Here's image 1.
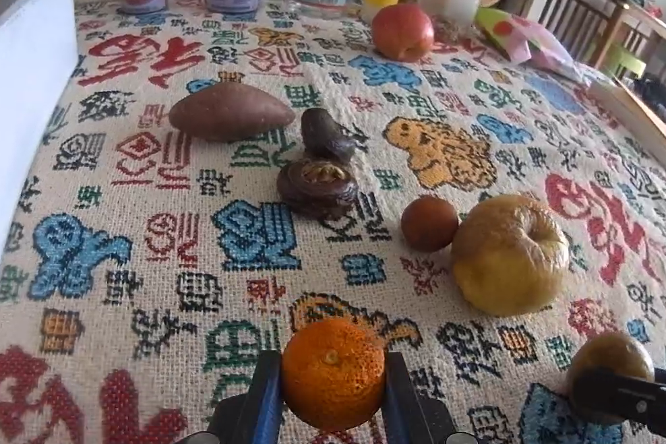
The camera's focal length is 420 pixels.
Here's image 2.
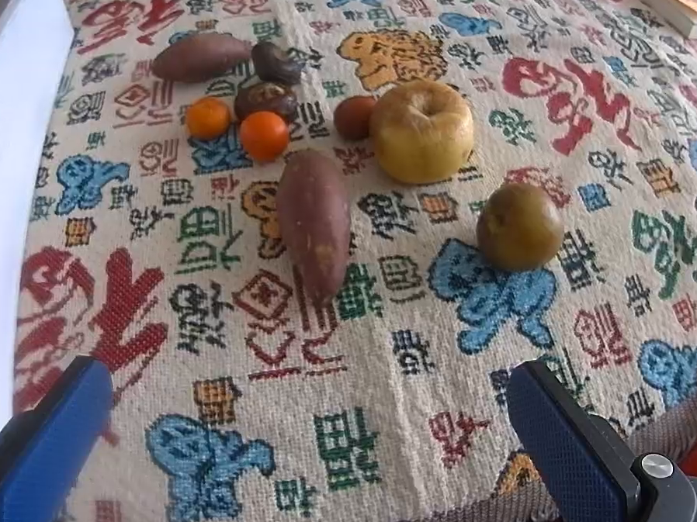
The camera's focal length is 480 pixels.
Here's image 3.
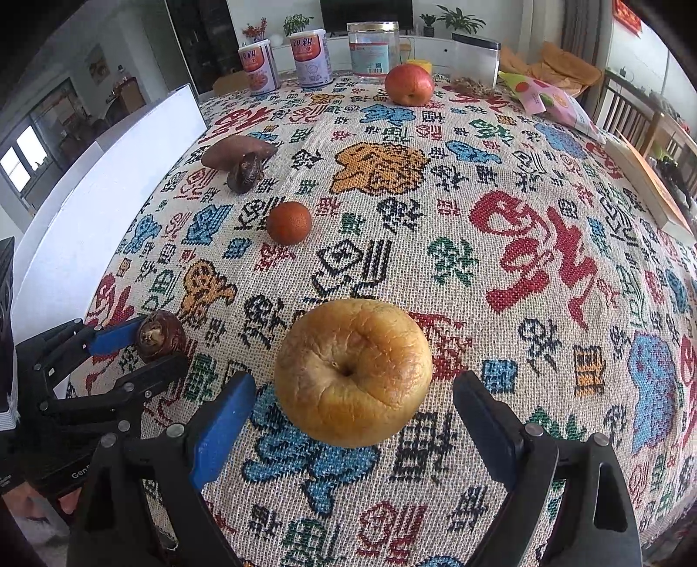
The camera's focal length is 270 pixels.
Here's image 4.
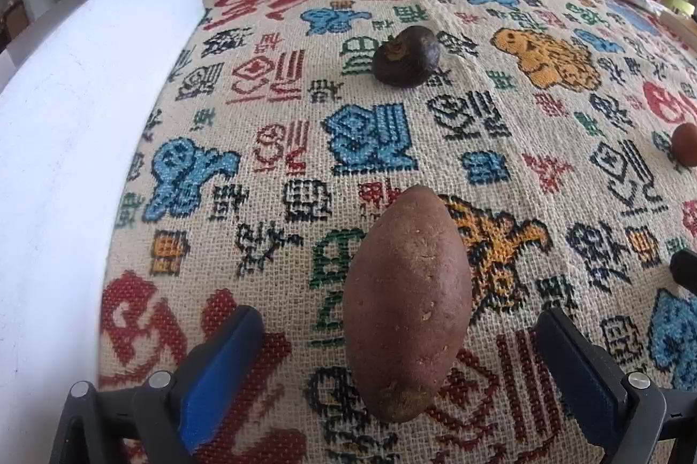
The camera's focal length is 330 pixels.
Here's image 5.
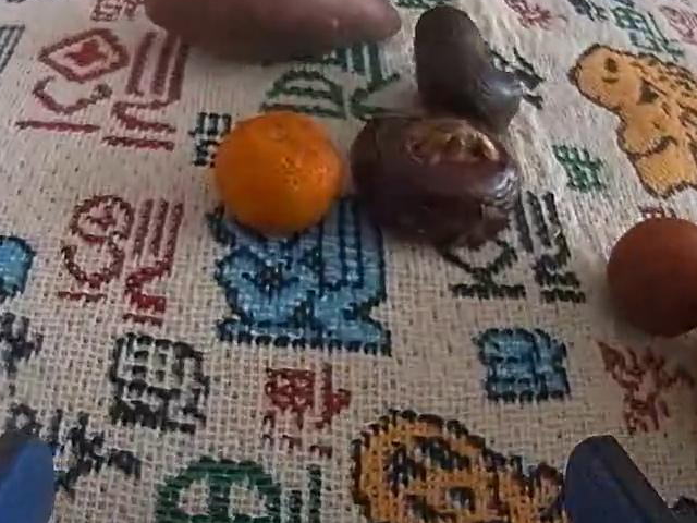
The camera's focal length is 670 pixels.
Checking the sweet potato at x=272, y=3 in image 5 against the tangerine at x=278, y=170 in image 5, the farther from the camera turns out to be the sweet potato.
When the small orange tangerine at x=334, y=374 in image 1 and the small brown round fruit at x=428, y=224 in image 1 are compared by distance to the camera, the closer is the small orange tangerine.
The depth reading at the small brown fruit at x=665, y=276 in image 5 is 6 inches.
